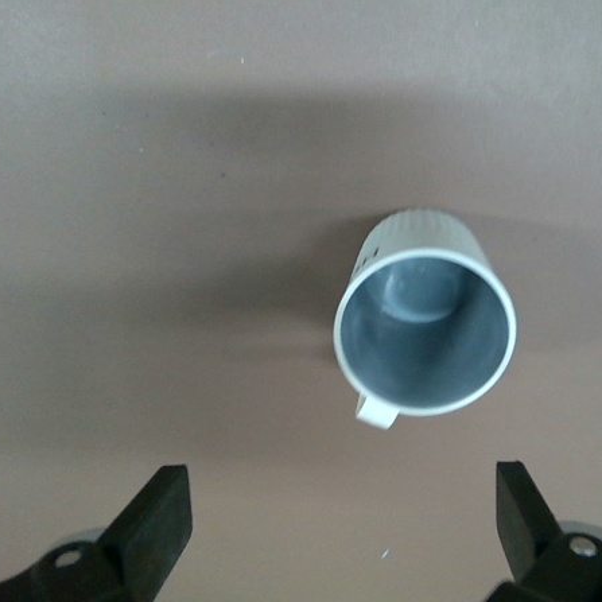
**Question:** Must the jaws be moved left so they line up with the cup seen at (424, 334)?
**Answer:** No

**Question:** vertical gripper-frame offset to the cup seen at (424, 334)? I need it in centimetres. Digits only. Positive means down.
**Answer:** -0.7

**Question:** Along the gripper's pointing direction, would the cup seen at (424, 334) lie beyond a 40cm advance?
**Answer:** No

